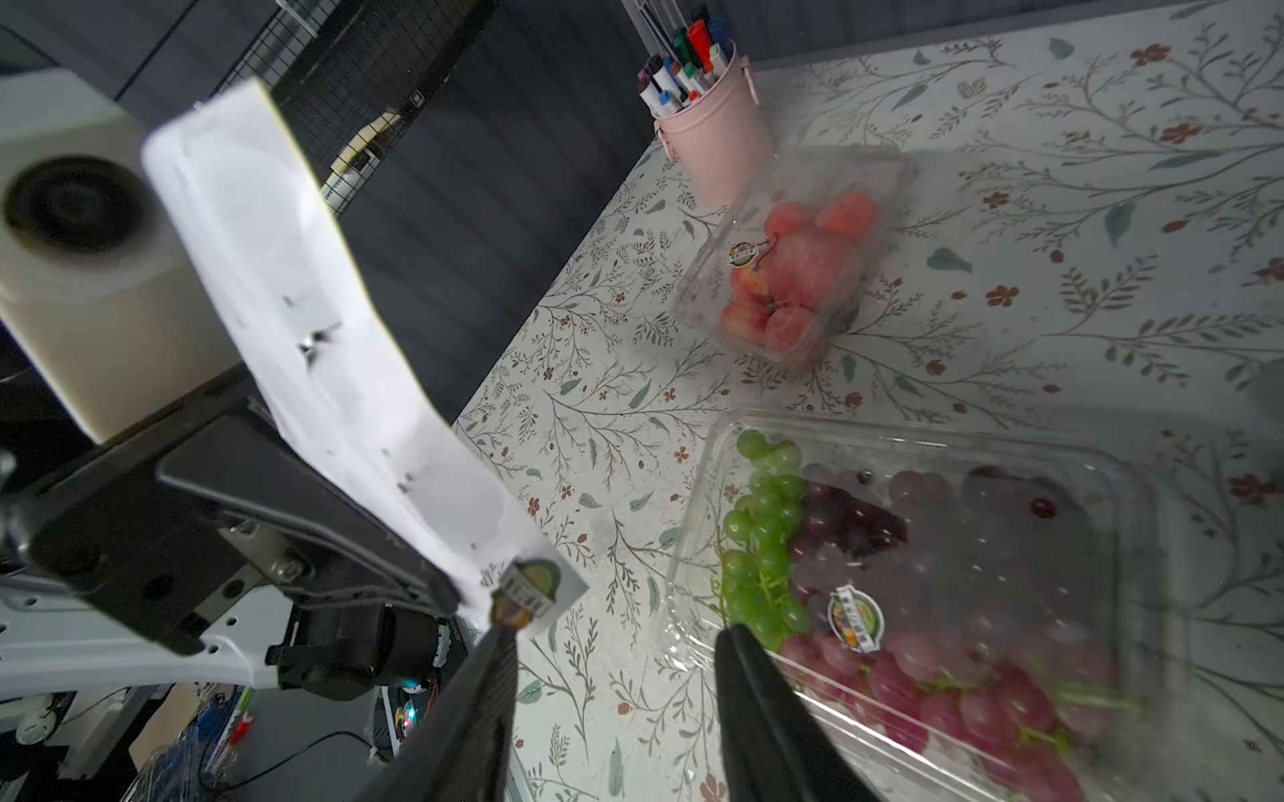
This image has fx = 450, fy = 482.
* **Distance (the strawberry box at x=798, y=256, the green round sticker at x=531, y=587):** 299 mm.
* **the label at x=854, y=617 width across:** 21 mm.
